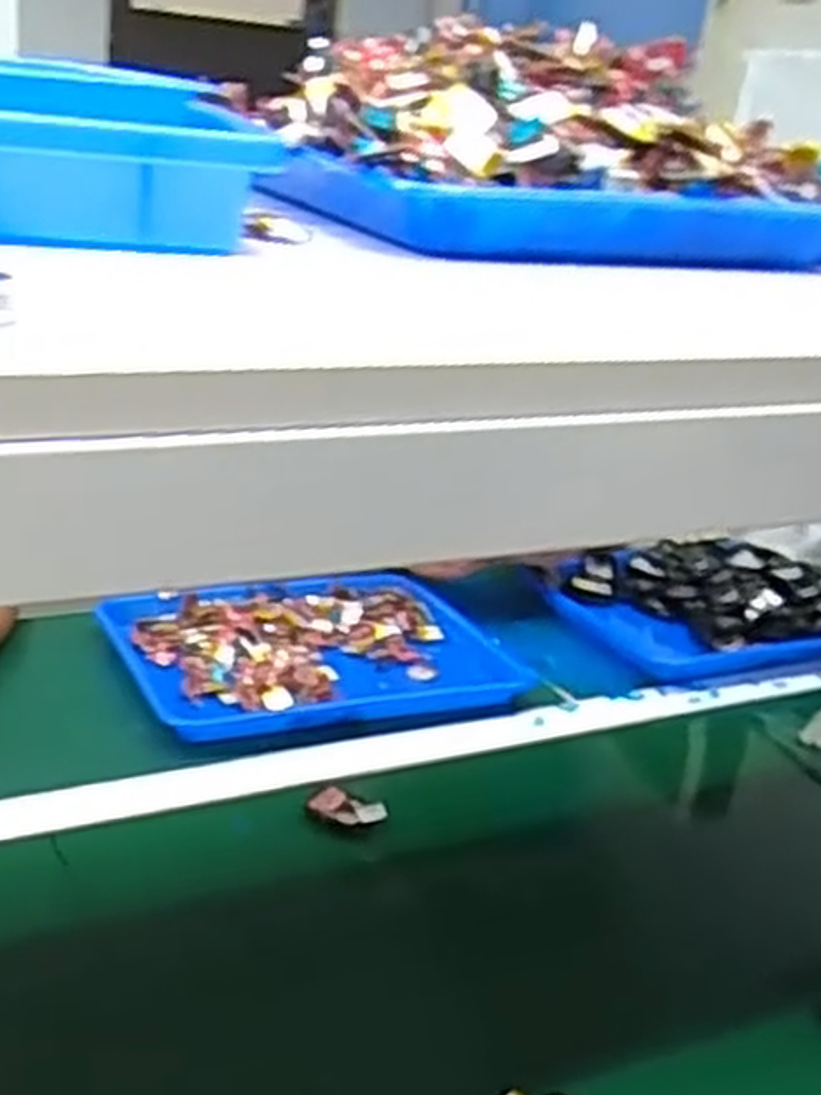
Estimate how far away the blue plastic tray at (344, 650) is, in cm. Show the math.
Opposite edges: (131, 683), (498, 644)
Physical span ≈ 32.2 cm
Span in pixels = √((498 − 131)² + (683 − 644)²) = 369 px
Focal length ≈ 1220 px
Distance = focal length × physical span / span in pixels = 1220 × 32.2 / 369 = 106.5 cm
